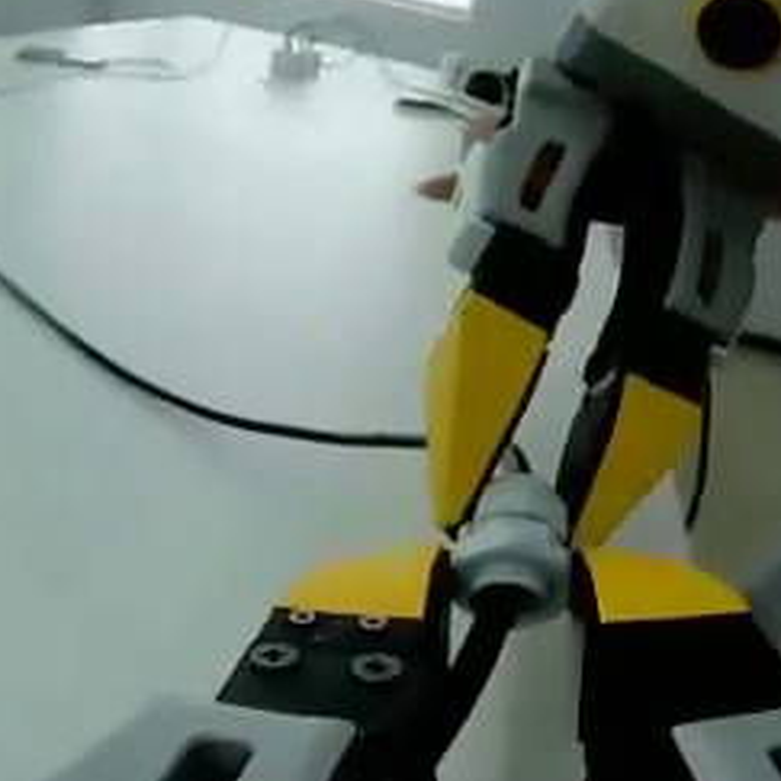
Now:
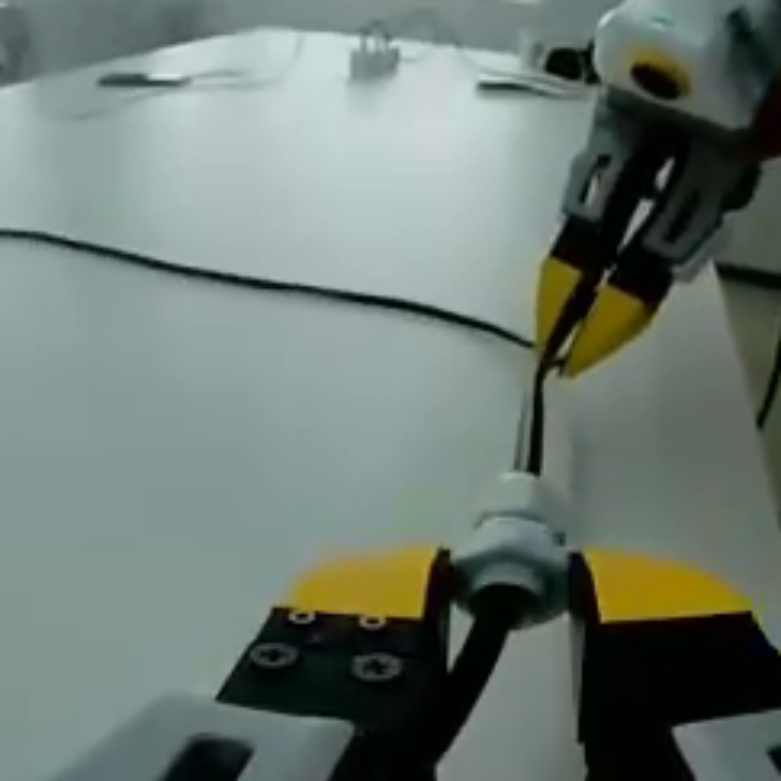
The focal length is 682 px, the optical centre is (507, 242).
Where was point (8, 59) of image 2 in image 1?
out of view
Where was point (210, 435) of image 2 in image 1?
[110, 475]
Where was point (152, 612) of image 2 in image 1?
[53, 675]
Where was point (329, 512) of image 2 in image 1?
[236, 573]
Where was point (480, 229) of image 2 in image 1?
[395, 261]
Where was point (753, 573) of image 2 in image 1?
hidden
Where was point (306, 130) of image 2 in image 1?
[222, 132]
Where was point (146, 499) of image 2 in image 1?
[42, 545]
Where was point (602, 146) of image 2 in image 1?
moved
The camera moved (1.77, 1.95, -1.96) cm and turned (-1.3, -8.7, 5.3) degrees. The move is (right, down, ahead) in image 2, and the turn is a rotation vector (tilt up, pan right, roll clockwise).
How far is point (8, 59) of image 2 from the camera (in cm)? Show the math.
Match in image 1: out of view, so can't triangulate
Depth ≈ 241.4 cm
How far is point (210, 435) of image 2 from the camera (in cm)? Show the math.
Match in image 1: (110, 475)
Lens distortion: too large to triangulate
Depth ≈ 30.8 cm
